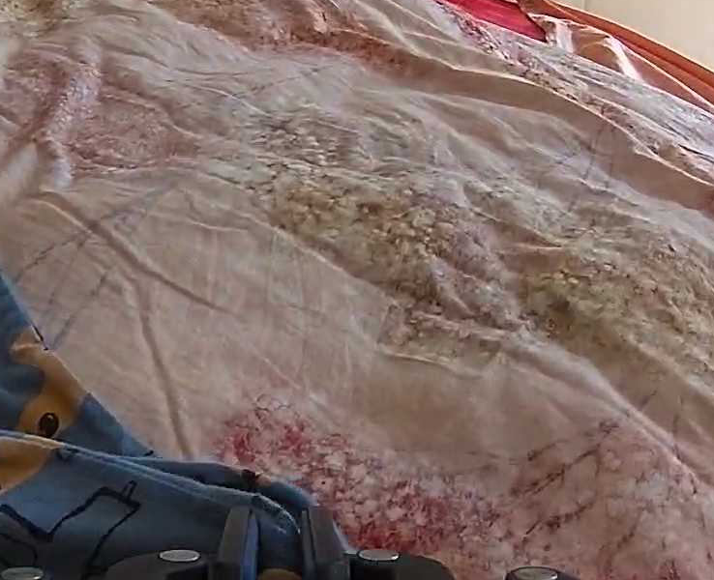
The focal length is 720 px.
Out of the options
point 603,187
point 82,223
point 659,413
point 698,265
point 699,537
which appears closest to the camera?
point 699,537

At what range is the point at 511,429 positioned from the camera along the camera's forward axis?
0.258 meters

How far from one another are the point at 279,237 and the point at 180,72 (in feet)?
0.730

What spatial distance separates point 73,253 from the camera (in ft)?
0.980

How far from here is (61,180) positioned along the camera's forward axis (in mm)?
360

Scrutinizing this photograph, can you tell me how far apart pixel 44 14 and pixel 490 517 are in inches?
20.39

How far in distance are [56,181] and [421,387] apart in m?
0.223

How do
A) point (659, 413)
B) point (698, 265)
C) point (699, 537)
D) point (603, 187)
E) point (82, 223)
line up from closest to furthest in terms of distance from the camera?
1. point (699, 537)
2. point (659, 413)
3. point (82, 223)
4. point (698, 265)
5. point (603, 187)

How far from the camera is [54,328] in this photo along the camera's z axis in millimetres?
262

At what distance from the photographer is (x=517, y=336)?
29.8 cm

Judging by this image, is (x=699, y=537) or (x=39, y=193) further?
(x=39, y=193)

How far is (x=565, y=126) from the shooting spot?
0.511 meters

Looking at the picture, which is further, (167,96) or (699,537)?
(167,96)

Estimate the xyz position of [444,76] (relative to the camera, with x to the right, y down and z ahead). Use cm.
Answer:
(7.1, -16.9, 55.6)

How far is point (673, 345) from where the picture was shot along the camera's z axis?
0.307 metres

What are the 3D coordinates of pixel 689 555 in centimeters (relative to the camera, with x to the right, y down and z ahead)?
(11.7, 8.8, 21.9)

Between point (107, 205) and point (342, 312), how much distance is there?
12.4 cm

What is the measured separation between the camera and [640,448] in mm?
252

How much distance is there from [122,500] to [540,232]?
10.76 inches

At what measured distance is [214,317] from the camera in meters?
0.283

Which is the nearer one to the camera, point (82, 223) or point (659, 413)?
point (659, 413)

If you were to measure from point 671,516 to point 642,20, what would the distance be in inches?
98.64

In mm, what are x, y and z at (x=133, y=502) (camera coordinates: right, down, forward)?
(-54, 52, 166)
